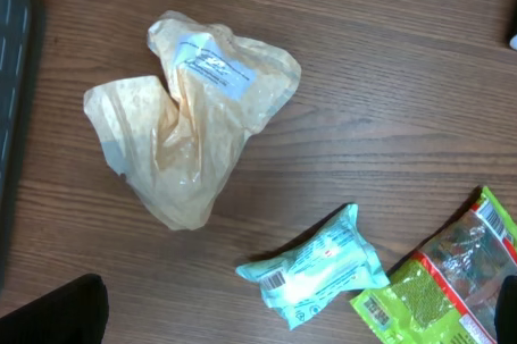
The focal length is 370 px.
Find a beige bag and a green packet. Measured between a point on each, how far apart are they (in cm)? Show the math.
Beige bag: pixel (173, 136), depth ≈ 30.4 cm
Green packet: pixel (427, 313), depth ≈ 36.7 cm
Gap across the image ≈ 28.9 cm
Depth gap = 36.7 - 30.4 = 6.3 cm
Total distance = √(gap across the image² + depth gap²) = √(28.9² + 6.3²) = 29.6 cm
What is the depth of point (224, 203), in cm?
37.1
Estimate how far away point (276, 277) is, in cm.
33.7
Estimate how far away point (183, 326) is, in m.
0.378
